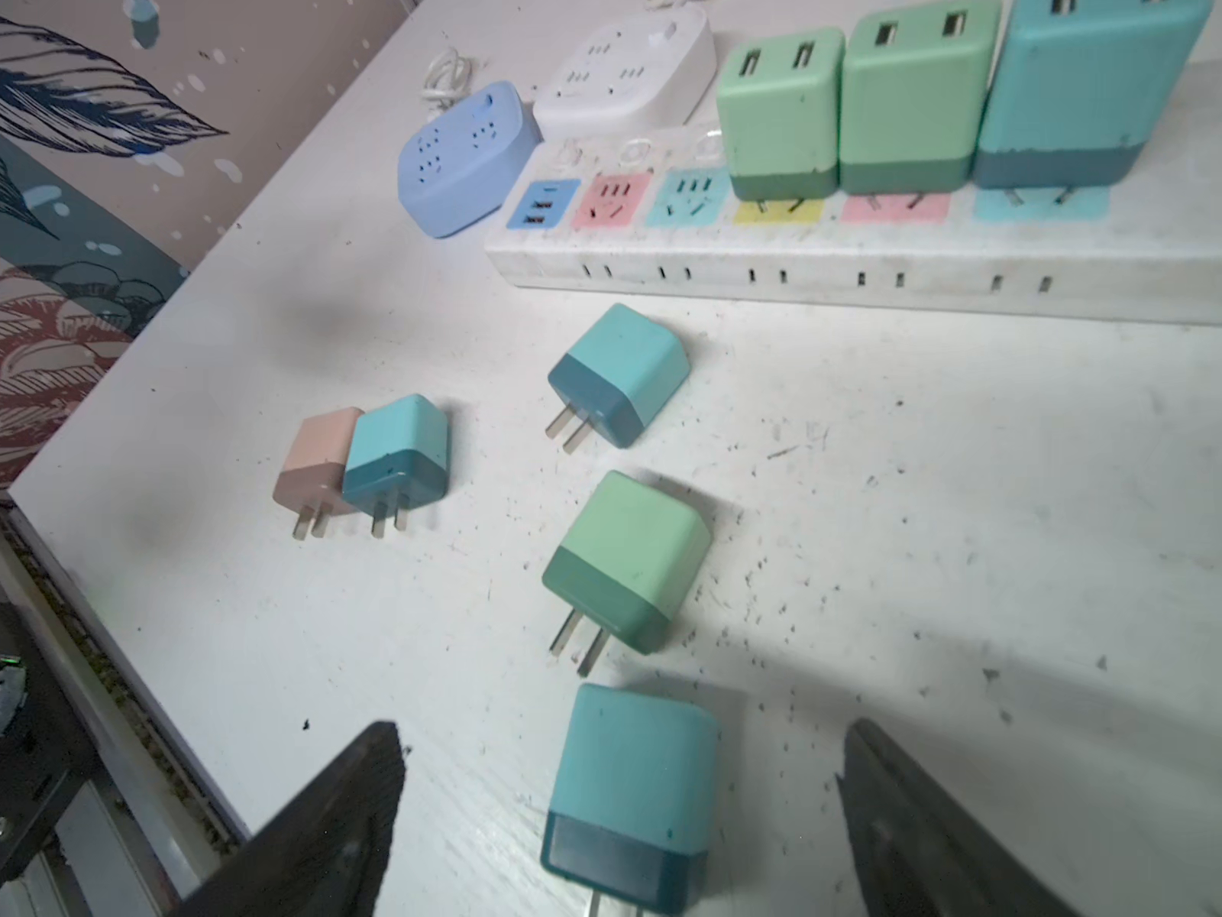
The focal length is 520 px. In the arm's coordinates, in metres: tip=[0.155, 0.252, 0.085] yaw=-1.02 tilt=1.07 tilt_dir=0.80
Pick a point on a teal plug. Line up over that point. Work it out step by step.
Teal plug: at (397, 469)
Where the gripper would land: (696, 757)
Error right in the picture ≈ -0.124 m
Error up in the picture ≈ 0.106 m
Picture right, in the arm's axes = (cos(yaw), sin(yaw)) = (cos(-1.02), sin(-1.02)) = (0.523, -0.852)
Picture up, in the arm's axes = (-sin(yaw), cos(yaw)) = (0.852, 0.523)
Move = error right * picture right + error up * picture up = -0.124 * (0.523, -0.852) + 0.106 * (0.852, 0.523) = (0.025, 0.161) m
Target = tip + move = (0.155, 0.252) + (0.025, 0.161) = (0.180, 0.413) m
Distance to move = sqrt(0.025^2 + 0.161^2) = 0.163 m
Lined up before the move (within 0.02 m)? 0.163 >= 0.02, so no
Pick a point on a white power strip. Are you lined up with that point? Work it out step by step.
White power strip: at (1186, 243)
Where the gripper would land: (696, 757)
Error right in the picture ≈ 0.150 m
Error up in the picture ≈ 0.113 m
Picture right, in the arm's axes = (cos(yaw), sin(yaw)) = (cos(-1.02), sin(-1.02)) = (0.523, -0.852)
Picture up, in the arm's axes = (-sin(yaw), cos(yaw)) = (0.852, 0.523)
Move = error right * picture right + error up * picture up = 0.150 * (0.523, -0.852) + 0.113 * (0.852, 0.523) = (0.175, -0.069) m
Target = tip + move = (0.155, 0.252) + (0.175, -0.069) = (0.330, 0.183) m
Distance to move = sqrt(0.175^2 + (-0.069)^2) = 0.188 m
Lined up (within 0.02 m)? 0.188 >= 0.02, so no
